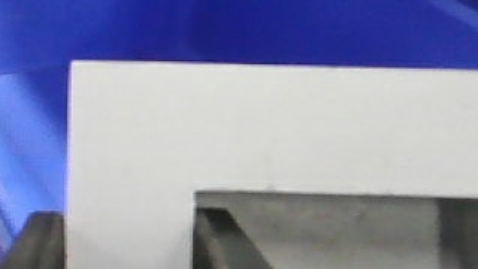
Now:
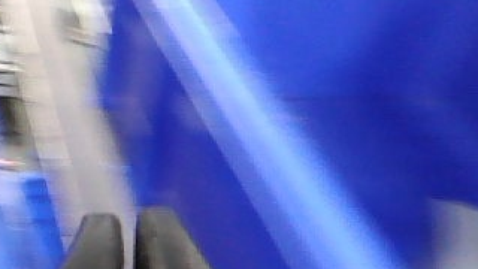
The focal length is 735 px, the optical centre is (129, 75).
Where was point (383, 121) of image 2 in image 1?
hidden
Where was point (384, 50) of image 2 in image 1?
[130, 11]
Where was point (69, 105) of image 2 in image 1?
out of view
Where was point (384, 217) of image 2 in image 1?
hidden
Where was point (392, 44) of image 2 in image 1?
[135, 5]
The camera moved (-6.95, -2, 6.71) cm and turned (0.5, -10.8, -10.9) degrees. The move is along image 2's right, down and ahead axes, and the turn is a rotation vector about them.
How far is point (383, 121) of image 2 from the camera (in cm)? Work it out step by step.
Match in image 1: hidden, so can't triangulate
Depth ≈ 60.1 cm
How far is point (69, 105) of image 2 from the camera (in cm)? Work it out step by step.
Match in image 1: out of view, so can't triangulate
Depth ≈ 52.8 cm
